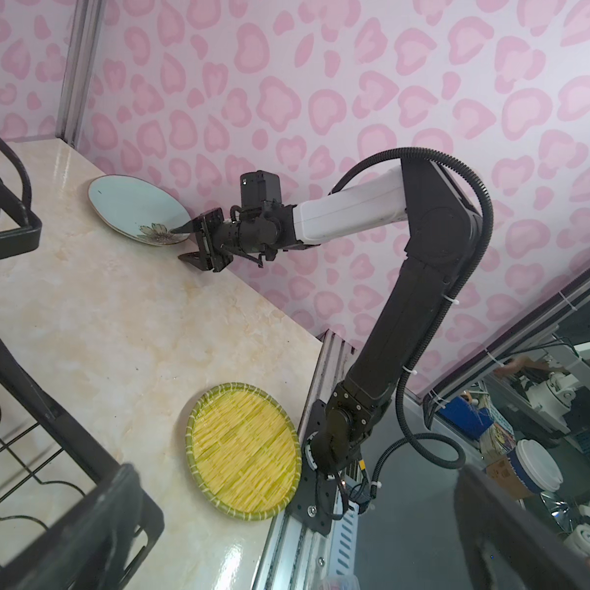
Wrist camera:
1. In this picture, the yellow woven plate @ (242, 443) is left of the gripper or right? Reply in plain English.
Relative to the gripper, the yellow woven plate is on the left.
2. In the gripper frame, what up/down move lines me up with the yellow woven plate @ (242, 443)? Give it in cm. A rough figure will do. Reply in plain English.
The gripper's vertical error to the yellow woven plate @ (242, 443), expressed in its own frame, is 30 centimeters down.
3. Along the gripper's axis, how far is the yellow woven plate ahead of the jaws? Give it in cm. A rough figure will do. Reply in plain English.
To be level with the yellow woven plate, the gripper must still advance 27 centimeters.
